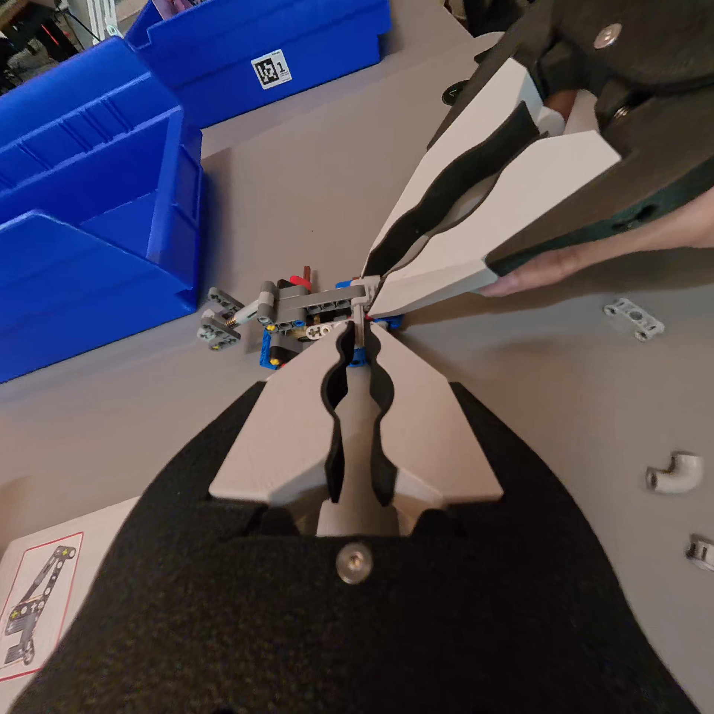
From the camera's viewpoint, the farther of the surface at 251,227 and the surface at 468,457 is the surface at 251,227.
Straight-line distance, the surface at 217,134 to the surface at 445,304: 16.8 inches.
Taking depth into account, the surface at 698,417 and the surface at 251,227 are 11.8 inches apart.
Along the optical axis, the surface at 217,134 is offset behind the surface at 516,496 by 13.4 inches.
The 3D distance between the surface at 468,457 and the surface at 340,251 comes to 7.1 inches.
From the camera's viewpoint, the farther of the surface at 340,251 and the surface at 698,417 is the surface at 340,251.
